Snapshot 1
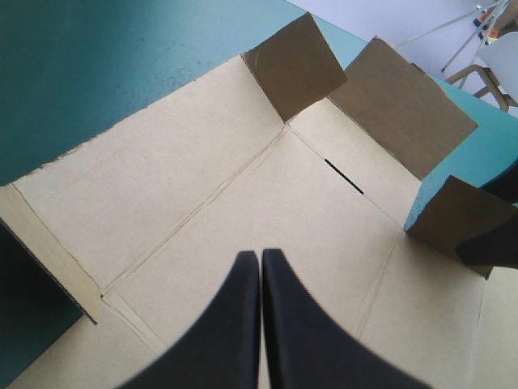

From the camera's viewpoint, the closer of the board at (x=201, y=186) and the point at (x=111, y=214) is the point at (x=111, y=214).
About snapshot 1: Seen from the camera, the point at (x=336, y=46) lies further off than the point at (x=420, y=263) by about 0.22 m.
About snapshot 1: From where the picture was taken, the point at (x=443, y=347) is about 0.40 m away.
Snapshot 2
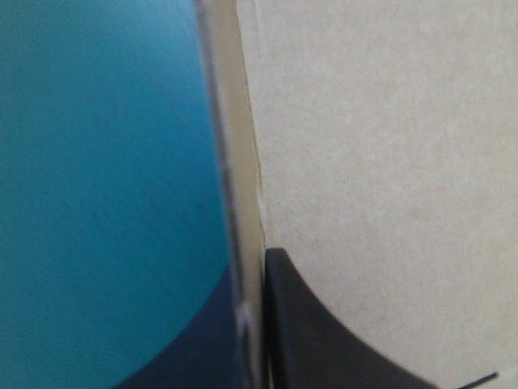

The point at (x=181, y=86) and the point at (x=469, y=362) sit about 0.24 m from each other.
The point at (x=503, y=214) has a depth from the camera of 0.23 m.
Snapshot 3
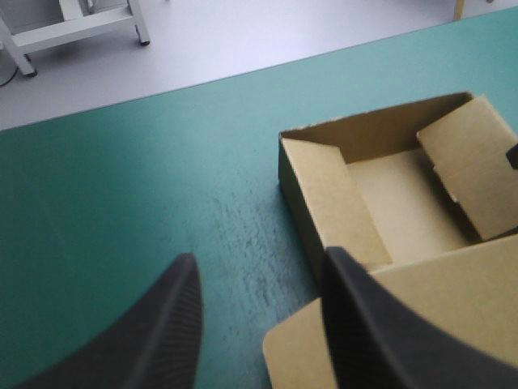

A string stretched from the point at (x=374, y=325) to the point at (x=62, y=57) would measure 2.36 m.
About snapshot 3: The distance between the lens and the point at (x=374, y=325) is 0.08 m.
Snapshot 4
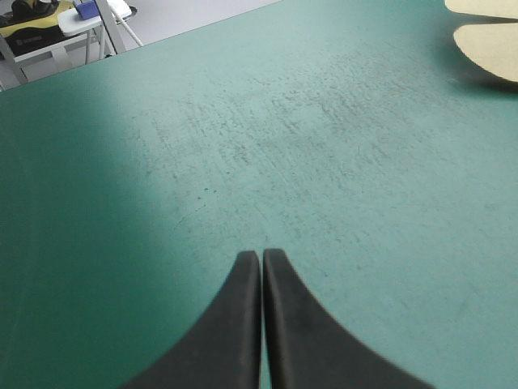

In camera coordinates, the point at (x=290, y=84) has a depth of 0.54 m.
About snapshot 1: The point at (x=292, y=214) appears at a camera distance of 0.40 m.
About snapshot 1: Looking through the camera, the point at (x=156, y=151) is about 0.36 m away.
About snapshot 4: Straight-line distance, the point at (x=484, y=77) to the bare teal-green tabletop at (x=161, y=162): 0.39 m.
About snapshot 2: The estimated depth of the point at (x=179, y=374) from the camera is 0.06 m.
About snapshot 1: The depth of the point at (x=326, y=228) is 0.41 m.
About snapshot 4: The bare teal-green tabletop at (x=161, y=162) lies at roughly 0.45 m from the camera.
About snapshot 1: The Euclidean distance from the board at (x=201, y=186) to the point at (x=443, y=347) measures 0.28 m.
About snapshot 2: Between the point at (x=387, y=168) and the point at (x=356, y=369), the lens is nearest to the point at (x=356, y=369).
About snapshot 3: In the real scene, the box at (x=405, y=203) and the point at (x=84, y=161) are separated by 0.49 m, point to point.
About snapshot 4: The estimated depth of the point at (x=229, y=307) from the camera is 0.08 m.
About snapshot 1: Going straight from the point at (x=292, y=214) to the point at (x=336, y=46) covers 0.37 m.
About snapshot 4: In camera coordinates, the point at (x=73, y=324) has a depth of 0.32 m.
